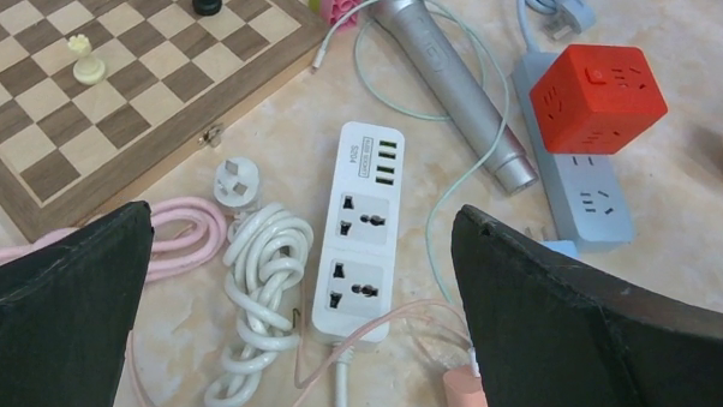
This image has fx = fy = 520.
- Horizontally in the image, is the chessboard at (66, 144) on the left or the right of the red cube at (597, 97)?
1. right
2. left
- 2
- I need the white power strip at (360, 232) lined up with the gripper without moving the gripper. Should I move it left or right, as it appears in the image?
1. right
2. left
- 2
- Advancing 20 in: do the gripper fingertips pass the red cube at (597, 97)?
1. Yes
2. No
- 1
